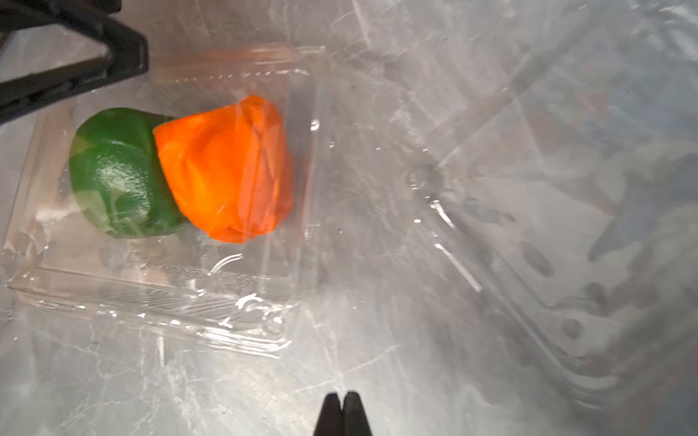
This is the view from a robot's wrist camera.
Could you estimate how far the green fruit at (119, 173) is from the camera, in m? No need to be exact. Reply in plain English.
0.18 m or so.
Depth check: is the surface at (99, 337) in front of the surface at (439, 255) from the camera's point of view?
No
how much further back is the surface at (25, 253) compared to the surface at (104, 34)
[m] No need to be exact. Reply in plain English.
Approximately 0.13 m.
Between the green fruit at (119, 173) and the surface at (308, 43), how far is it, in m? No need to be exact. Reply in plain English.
Best guess: 0.14 m.
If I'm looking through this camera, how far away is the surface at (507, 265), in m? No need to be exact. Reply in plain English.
That's 0.17 m.
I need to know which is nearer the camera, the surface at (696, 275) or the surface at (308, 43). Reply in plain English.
The nearer one is the surface at (696, 275).
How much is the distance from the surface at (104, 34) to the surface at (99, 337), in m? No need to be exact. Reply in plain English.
My estimate is 0.19 m.
